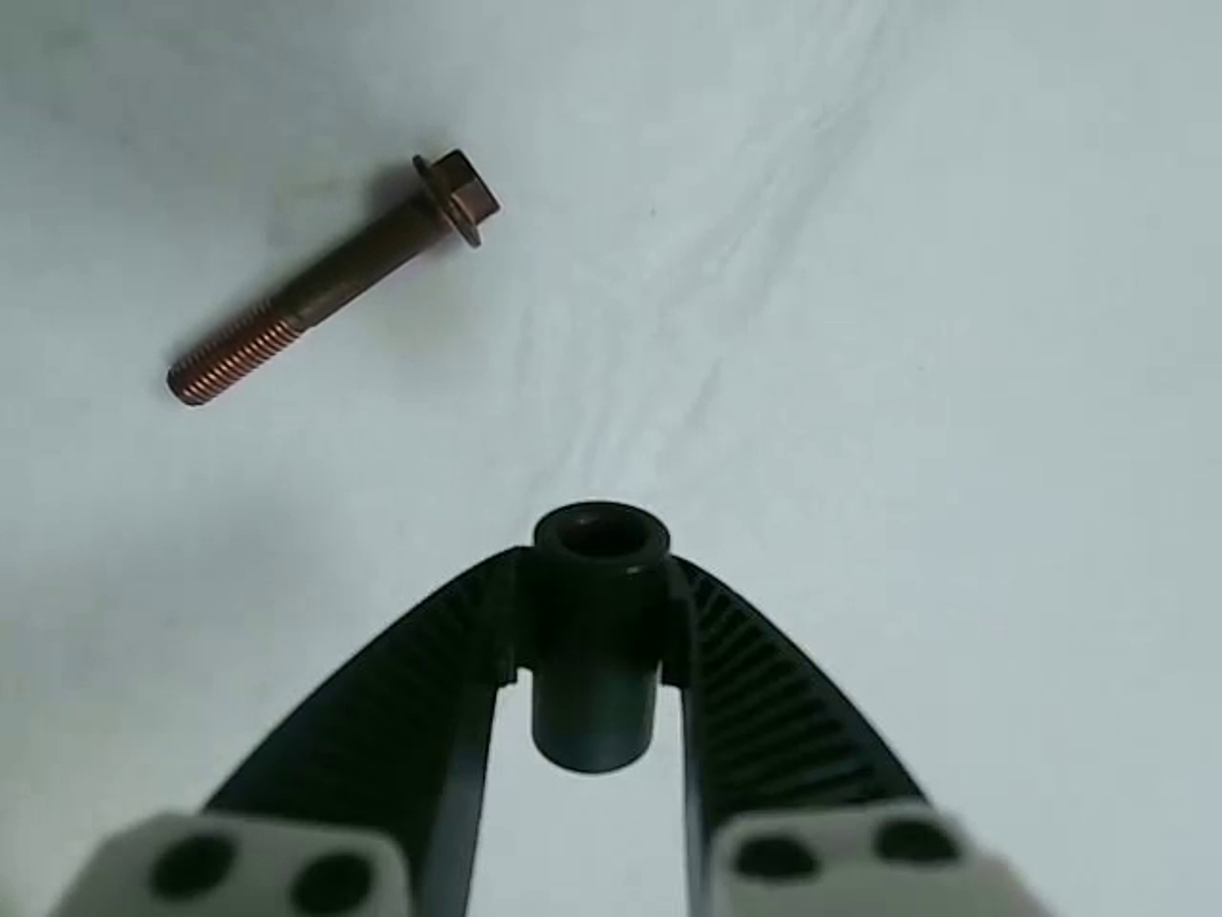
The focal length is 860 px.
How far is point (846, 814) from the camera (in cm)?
8.1
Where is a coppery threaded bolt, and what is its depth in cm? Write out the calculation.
Position in the image: (455, 201)
Opposite edges: (224, 391), (478, 174)
Size in pixels = sqrt((478 - 224)**2 + (391 - 174)**2) = 334 px
Physical size ~ 6.7 cm
Depth = focal length * physical size / size in pixels = 860 * 6.7 / 334 = 17.3 cm
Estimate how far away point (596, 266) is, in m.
0.18
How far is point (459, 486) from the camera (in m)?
0.19
